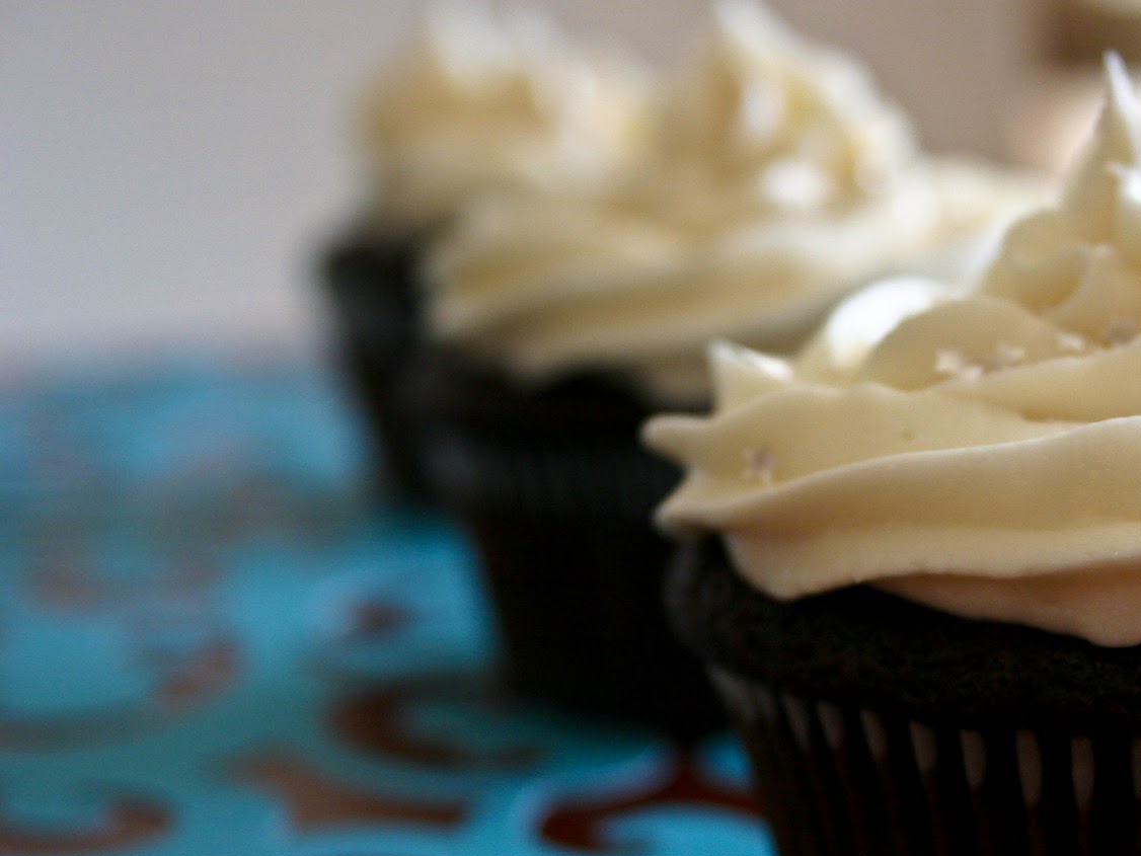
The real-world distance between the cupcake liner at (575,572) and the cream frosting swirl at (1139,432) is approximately 100 mm.
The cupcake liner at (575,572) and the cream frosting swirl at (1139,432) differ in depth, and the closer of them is the cream frosting swirl.
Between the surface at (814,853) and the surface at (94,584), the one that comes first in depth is the surface at (814,853).
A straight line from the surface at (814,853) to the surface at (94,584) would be 140 mm long.
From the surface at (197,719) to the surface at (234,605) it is 39 mm.
